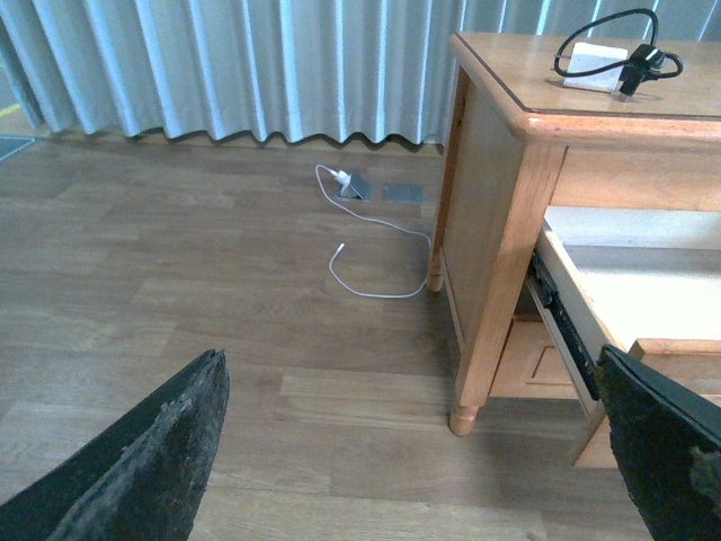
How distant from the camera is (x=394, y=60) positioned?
1493mm

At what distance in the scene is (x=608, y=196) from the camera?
0.432 metres

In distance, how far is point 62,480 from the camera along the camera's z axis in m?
0.061

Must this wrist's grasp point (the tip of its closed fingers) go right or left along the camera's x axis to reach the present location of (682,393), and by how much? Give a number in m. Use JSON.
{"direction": "right", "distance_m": 0.050}

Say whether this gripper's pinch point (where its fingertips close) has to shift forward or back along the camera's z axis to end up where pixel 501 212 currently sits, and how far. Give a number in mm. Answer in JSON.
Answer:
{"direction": "forward", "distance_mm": 362}

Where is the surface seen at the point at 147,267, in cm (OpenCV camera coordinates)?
(-50.2, -2.3, 105.2)

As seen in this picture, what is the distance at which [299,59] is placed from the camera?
1486mm

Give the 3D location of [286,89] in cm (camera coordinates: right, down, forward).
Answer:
(-24.8, -63.3, 151.0)

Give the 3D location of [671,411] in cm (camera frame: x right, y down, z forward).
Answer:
(5.4, 2.3, 7.6)

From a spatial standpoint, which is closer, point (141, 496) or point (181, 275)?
point (141, 496)

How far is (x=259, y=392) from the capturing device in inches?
30.53

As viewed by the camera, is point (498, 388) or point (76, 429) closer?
point (498, 388)

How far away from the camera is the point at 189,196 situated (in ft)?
4.401

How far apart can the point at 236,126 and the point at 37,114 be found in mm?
735

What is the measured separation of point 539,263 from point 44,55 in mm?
1769

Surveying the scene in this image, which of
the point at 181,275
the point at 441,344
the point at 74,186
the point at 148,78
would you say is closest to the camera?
the point at 441,344

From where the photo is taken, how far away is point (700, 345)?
28.9cm

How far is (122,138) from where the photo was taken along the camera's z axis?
5.593 feet

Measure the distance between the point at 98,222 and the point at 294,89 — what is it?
76.0 centimetres

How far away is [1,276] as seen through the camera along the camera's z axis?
3.315ft

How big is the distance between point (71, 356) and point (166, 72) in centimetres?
109.3

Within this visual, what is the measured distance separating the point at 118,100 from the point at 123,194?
17.27 inches

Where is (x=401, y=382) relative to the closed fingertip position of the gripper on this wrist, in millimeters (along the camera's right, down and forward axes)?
(65, 166, 697)

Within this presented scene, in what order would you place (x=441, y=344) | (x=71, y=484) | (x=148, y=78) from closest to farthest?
(x=71, y=484) < (x=441, y=344) < (x=148, y=78)

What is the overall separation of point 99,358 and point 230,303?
0.263m

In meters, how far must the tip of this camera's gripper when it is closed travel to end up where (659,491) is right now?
0.053

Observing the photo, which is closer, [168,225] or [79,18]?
[168,225]
